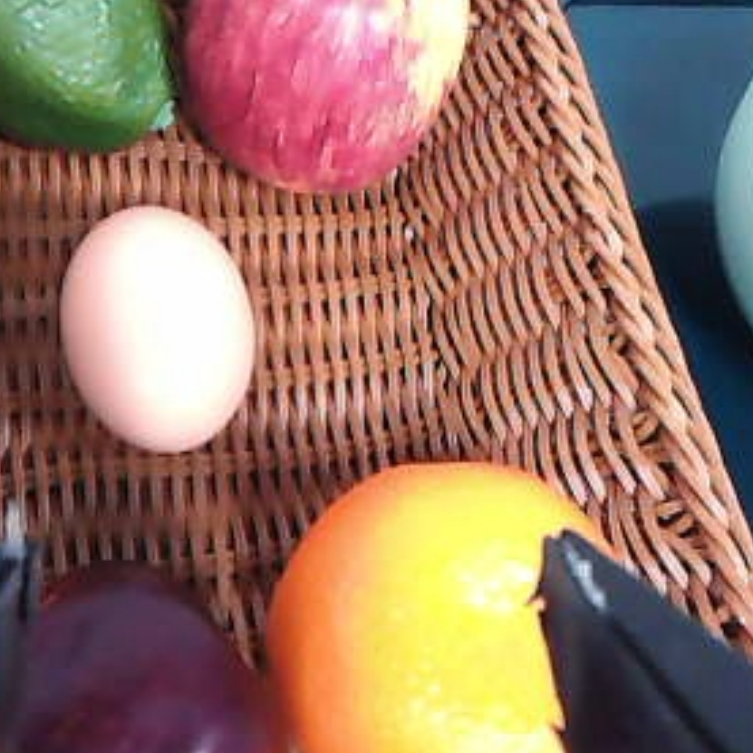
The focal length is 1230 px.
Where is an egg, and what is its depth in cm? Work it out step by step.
Location: (153, 297)
Edges: (157, 207), (157, 449)
Apparent size = 449 - 207 = 242 px
Actual size ≈ 5.7 cm
Distance from the camera = focal length · actual size / apparent size = 1230 · 5.7 / 242 = 29.0 cm
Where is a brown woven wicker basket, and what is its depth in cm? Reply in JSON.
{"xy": [463, 305], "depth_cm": 32.8}
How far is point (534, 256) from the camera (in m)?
0.313
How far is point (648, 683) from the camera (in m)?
0.097
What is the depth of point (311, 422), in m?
0.313
